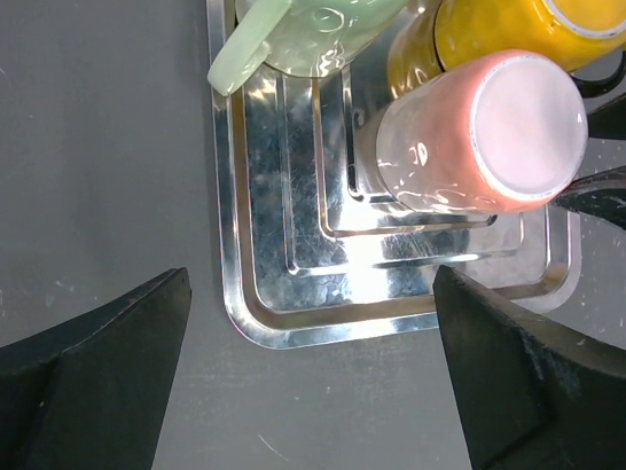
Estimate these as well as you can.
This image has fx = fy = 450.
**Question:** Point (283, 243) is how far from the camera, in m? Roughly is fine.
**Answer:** Approx. 0.28 meters.

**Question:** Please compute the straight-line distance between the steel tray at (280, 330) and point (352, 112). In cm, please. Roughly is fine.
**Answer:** Approx. 15 centimeters.

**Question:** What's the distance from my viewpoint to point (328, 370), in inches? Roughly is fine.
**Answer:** Approx. 12 inches.

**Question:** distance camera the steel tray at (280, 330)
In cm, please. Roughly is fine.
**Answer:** Approx. 27 centimeters.

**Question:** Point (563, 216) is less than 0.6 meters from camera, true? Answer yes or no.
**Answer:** Yes.

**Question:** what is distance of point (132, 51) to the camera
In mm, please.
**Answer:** Approx. 253 millimeters.

